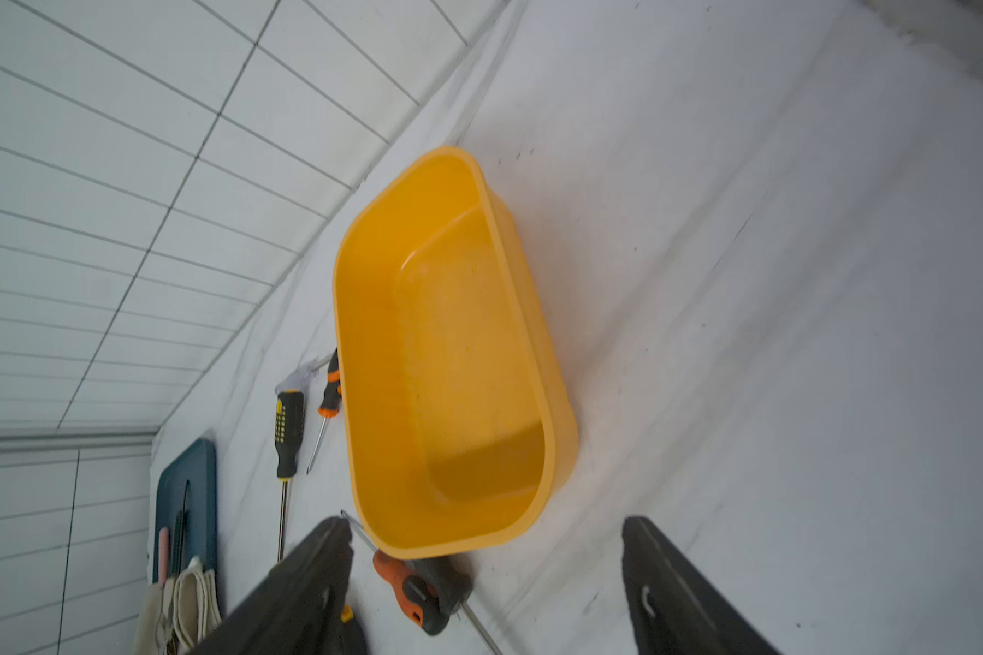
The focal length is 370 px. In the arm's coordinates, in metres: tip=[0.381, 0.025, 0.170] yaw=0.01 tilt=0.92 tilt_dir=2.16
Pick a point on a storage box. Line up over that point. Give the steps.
Storage box: at (372, 293)
Spot straight below the gripper: (638, 483)
Offset right in the picture ≈ -0.211 m
Offset up in the picture ≈ 0.141 m
Picture right, in the arm's axes = (cos(yaw), sin(yaw)) = (cos(0.01), sin(0.01)) = (1.000, 0.010)
Picture up, in the arm's axes = (-sin(yaw), cos(yaw)) = (-0.010, 1.000)
Move = offset right · picture right + offset up · picture up = -0.211 · (1.000, 0.010) + 0.141 · (-0.010, 1.000) = (-0.212, 0.139) m
Target = tip + move = (0.381, 0.025) + (-0.212, 0.139) = (0.169, 0.164) m
Distance to move = √((-0.212)² + 0.139²) = 0.254 m
Lined up to begin with (within 0.02 m)? 0.254 ≥ 0.02, so no
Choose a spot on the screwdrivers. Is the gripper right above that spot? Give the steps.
Screwdrivers: at (289, 424)
Spot straight below the gripper: (638, 483)
Offset right in the picture ≈ -0.367 m
Offset up in the picture ≈ 0.035 m
Picture right, in the arm's axes = (cos(yaw), sin(yaw)) = (cos(0.01), sin(0.01)) = (1.000, 0.010)
Picture up, in the arm's axes = (-sin(yaw), cos(yaw)) = (-0.010, 1.000)
Move = offset right · picture right + offset up · picture up = -0.367 · (1.000, 0.010) + 0.035 · (-0.010, 1.000) = (-0.367, 0.031) m
Target = tip + move = (0.381, 0.025) + (-0.367, 0.031) = (0.014, 0.056) m
Distance to move = √((-0.367)² + 0.031²) = 0.368 m
Lined up (within 0.02 m)? 0.368 ≥ 0.02, so no
